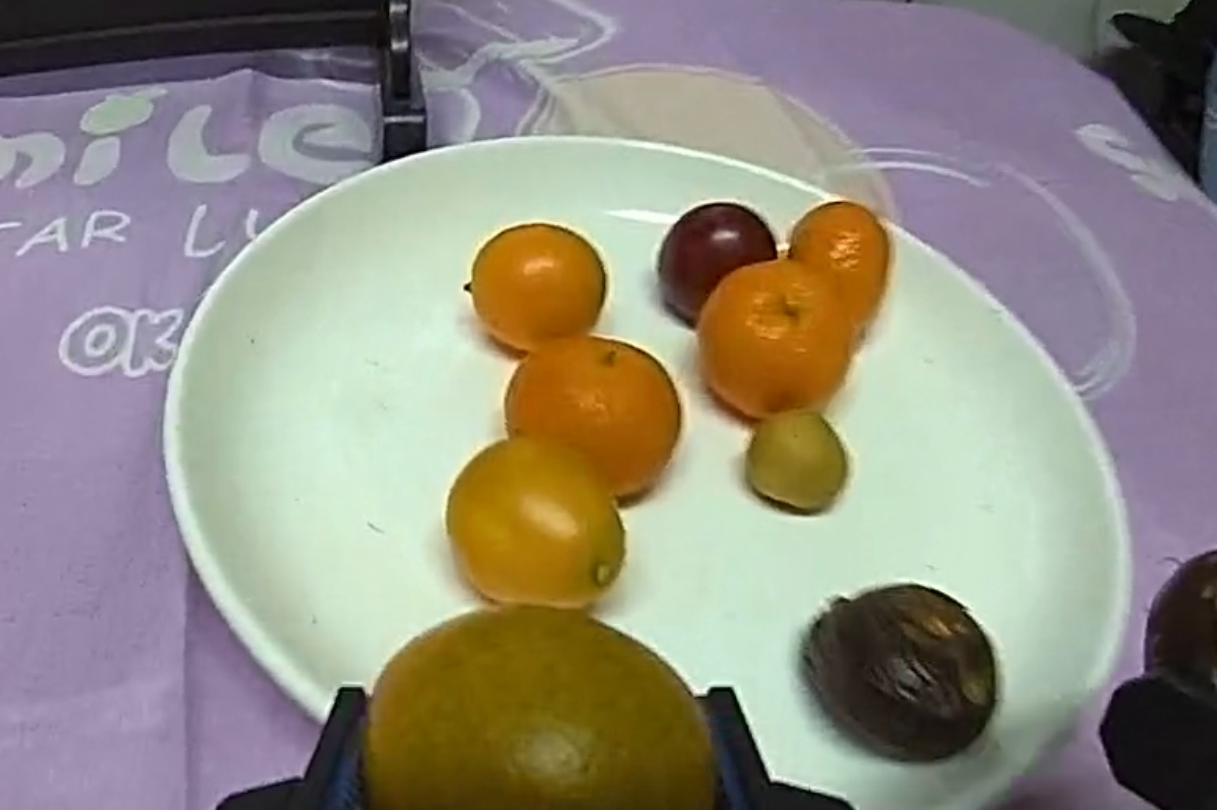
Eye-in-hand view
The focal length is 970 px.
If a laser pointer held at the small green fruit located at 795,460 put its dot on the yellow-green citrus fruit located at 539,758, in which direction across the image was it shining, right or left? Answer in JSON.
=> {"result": "left"}
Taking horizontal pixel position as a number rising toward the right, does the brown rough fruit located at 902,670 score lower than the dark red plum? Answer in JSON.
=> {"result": "no"}
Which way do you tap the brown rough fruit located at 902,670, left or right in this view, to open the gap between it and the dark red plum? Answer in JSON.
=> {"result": "right"}
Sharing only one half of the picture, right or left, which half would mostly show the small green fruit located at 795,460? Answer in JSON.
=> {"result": "right"}
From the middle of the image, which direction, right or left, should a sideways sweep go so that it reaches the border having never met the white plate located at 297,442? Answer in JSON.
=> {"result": "right"}
